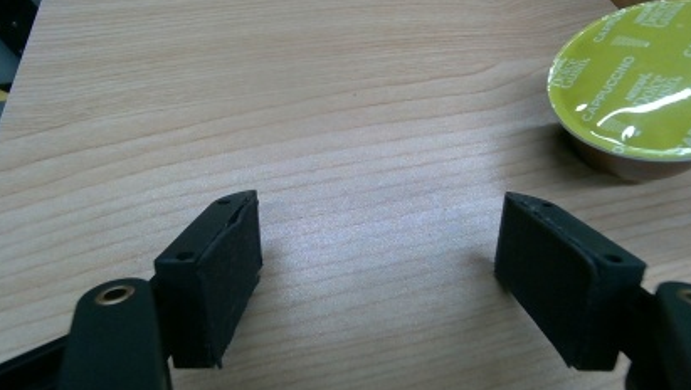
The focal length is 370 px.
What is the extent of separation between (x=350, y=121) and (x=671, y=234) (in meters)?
0.108

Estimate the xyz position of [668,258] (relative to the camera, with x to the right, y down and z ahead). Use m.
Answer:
(0.096, 0.019, 0.108)

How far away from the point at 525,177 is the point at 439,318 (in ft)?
0.187

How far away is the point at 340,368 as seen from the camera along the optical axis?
0.093m

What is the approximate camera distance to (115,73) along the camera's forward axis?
0.472ft

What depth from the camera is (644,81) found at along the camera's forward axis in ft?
0.326

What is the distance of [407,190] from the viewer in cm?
11.9

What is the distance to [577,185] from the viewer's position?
12.0 centimetres

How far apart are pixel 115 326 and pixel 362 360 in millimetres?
62

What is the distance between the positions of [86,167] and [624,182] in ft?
0.593

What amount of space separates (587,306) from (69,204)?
141 mm

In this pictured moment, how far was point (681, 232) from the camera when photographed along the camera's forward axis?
112 mm

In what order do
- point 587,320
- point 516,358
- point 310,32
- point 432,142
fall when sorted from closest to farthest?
point 587,320 → point 516,358 → point 432,142 → point 310,32

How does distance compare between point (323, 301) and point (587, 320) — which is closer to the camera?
point (587, 320)

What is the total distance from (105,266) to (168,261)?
0.061 m

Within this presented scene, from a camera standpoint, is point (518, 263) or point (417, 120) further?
point (417, 120)

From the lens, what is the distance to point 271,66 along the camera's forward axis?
0.146 metres

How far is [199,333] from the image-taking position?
6.5cm

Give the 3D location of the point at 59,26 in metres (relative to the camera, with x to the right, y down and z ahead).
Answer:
(-0.125, -0.074, 0.158)

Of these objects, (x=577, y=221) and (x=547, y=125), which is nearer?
(x=577, y=221)

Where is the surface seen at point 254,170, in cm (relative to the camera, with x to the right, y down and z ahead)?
(-3.0, -0.8, 12.2)

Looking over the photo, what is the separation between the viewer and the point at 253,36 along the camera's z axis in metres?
0.155

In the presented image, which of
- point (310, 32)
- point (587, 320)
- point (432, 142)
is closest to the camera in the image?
point (587, 320)
